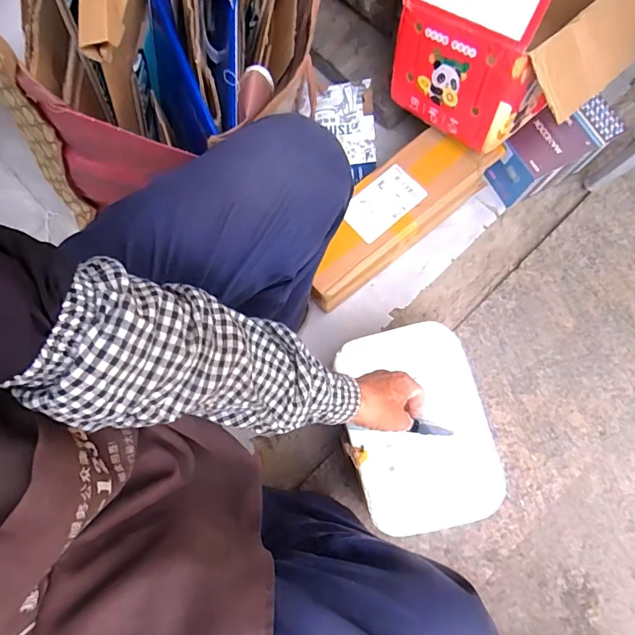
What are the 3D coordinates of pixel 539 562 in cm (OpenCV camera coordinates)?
(33.1, 36.5, 65.8)

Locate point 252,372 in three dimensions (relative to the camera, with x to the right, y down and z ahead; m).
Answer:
(-0.052, 0.044, 0.356)

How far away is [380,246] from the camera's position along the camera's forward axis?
679mm

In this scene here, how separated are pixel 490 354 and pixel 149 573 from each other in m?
0.598

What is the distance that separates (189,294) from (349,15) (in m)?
0.742

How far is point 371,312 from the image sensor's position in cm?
76.7

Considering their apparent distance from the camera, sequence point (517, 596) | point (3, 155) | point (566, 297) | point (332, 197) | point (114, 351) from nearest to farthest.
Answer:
point (114, 351)
point (332, 197)
point (517, 596)
point (566, 297)
point (3, 155)

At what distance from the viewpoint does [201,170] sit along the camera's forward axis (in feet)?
1.231

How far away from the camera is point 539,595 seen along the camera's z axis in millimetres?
650

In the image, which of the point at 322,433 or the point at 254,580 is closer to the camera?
the point at 254,580

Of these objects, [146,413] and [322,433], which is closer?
[146,413]

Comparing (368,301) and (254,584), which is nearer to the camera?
(254,584)

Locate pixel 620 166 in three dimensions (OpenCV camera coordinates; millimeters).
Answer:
(476, -238, 695)

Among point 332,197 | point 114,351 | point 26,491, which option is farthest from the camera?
point 332,197

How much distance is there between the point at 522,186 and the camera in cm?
70.7

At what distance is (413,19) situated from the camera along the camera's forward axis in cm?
58.7

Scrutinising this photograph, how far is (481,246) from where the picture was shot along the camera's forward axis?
0.785 m

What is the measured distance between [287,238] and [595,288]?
0.606m

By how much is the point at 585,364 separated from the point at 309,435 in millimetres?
466

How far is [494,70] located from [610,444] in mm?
572

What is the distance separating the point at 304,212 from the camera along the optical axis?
37.2cm

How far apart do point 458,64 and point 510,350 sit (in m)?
0.440

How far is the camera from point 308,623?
29.9cm
